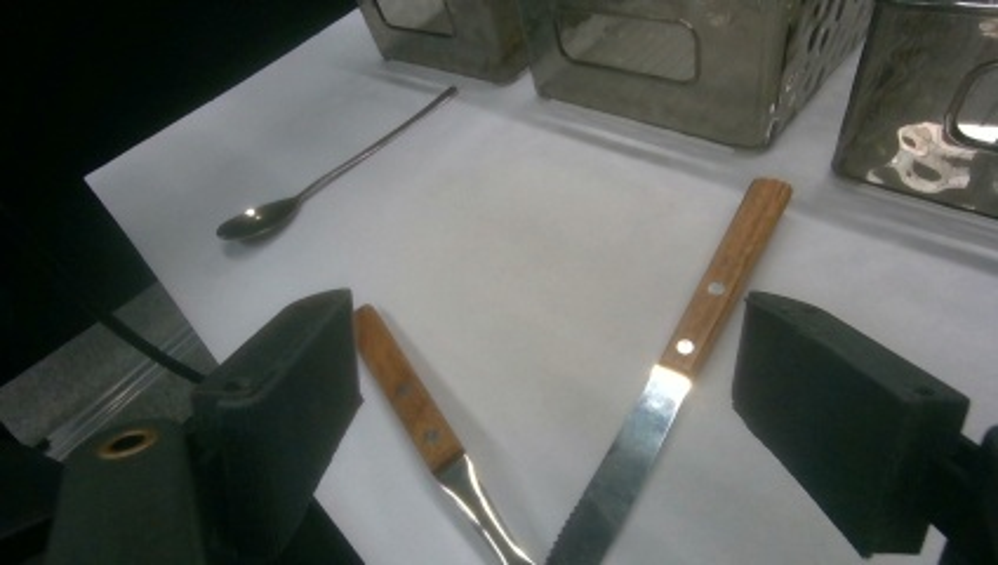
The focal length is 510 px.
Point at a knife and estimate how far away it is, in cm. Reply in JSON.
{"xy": [584, 542], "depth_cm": 15.8}
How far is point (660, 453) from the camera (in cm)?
17.1
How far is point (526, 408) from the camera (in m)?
0.194
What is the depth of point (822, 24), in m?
0.223
